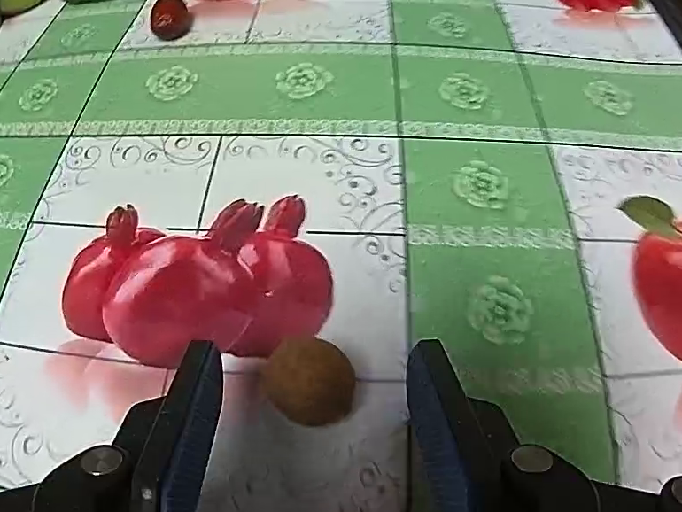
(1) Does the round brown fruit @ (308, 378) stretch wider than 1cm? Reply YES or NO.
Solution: YES
